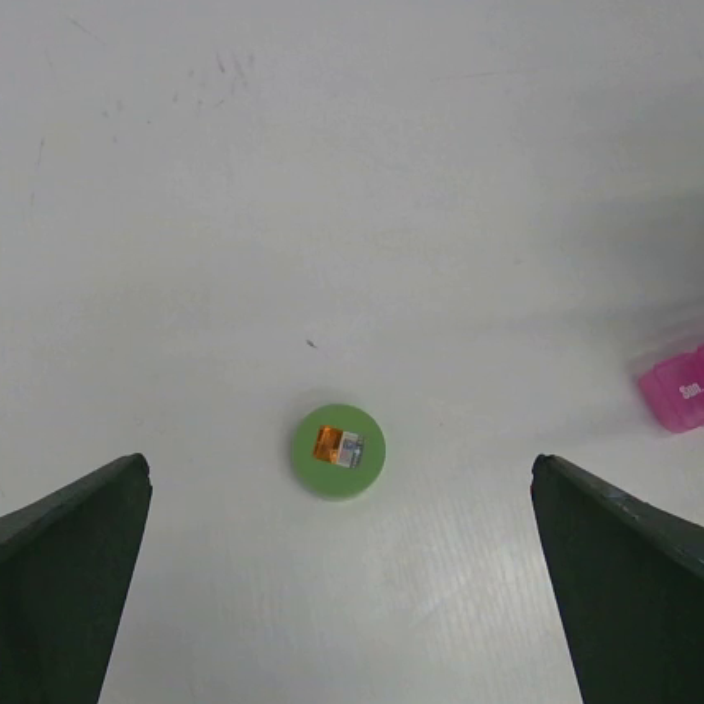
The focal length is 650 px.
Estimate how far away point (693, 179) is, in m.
0.405
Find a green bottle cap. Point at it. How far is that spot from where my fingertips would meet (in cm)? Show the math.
Where the fingertips would meet: pixel (339, 470), depth ≈ 14.9 cm
Green bottle cap: pixel (337, 443), depth ≈ 33.3 cm
Forward = object depth − fingertip depth = 33.3 − 14.9 = 18.4 cm
Right of the fingertips ≈ -0.3 cm
Down from the fingertips ≈ 0.8 cm
Straight-line distance = √(forward² + right² + down²) = √(18.4² + (-0.3)² + 0.8²) = 18.4 cm
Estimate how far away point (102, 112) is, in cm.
40.5
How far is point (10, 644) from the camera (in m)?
0.089
